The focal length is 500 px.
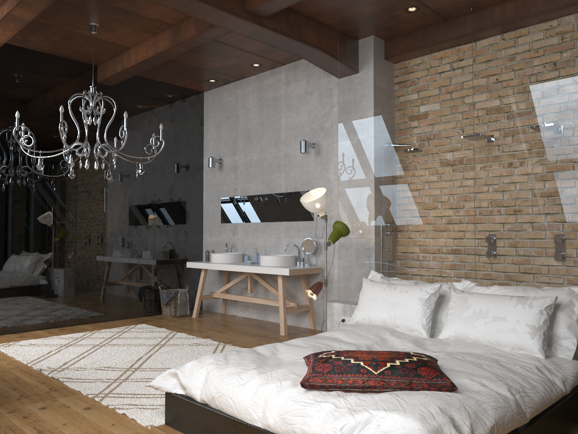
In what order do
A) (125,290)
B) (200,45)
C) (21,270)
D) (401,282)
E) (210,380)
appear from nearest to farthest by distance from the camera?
1. (210,380)
2. (401,282)
3. (200,45)
4. (21,270)
5. (125,290)

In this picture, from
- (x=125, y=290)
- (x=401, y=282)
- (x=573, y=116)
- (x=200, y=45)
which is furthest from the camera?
(x=125, y=290)

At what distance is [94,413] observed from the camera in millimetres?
3195

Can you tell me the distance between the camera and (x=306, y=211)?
6.21 metres

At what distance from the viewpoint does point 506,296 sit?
11.2 feet

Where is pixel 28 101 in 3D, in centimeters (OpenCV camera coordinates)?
(-310, -138, 596)

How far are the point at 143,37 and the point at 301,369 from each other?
442 cm

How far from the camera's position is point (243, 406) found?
8.36ft

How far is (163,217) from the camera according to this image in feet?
23.7

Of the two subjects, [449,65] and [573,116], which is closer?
[573,116]

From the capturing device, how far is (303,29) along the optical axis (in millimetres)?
5042

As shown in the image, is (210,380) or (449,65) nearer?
(210,380)

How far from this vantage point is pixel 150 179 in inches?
280

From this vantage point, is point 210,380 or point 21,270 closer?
point 210,380

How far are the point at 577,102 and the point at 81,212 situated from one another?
5.53m

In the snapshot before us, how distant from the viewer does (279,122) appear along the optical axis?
6.60 meters

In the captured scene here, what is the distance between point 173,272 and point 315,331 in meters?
2.50

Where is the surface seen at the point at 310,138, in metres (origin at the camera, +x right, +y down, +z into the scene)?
(0.27, -0.97, 6.20)

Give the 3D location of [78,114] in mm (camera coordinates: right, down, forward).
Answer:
(-2685, -1301, 6393)

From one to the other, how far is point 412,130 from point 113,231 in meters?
4.20

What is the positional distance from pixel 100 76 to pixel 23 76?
0.91 meters

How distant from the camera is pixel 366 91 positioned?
4.85m

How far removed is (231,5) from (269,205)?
2869 millimetres
